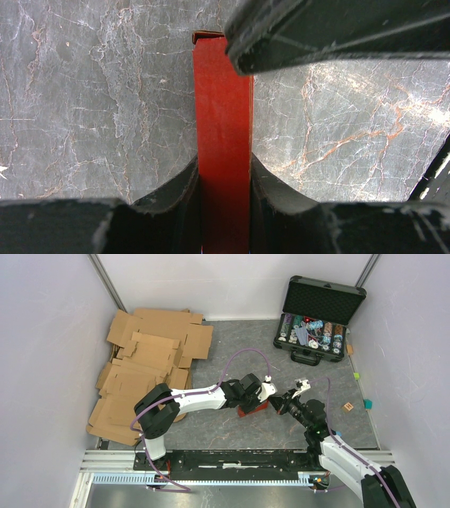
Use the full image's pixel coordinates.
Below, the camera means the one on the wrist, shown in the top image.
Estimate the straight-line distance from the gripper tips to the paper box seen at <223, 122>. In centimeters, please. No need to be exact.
6 centimeters in a straight line.
